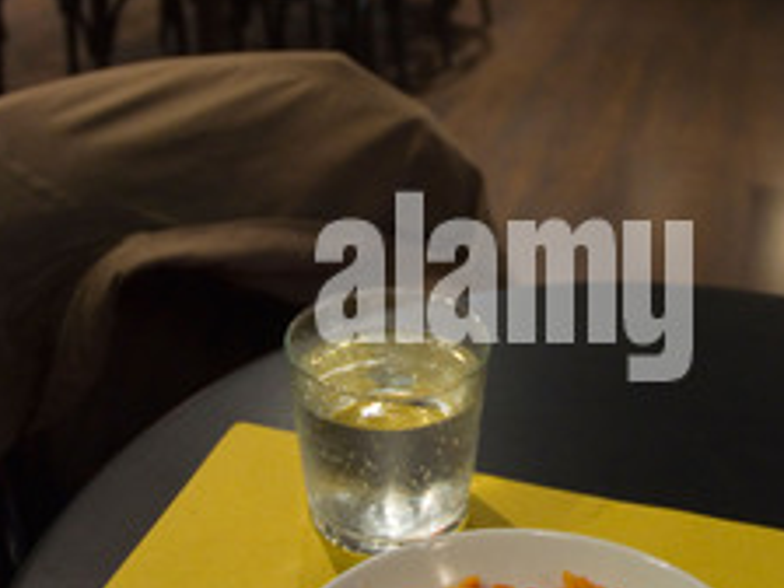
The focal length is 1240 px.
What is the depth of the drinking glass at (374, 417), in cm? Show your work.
Edges: (373, 340), (373, 555)
Actual size: about 14.6 cm
Apparent size = 555 - 340 = 215 px
Depth = focal length * actual size / apparent size = 1240 * 14.6 / 215 = 84.2 cm
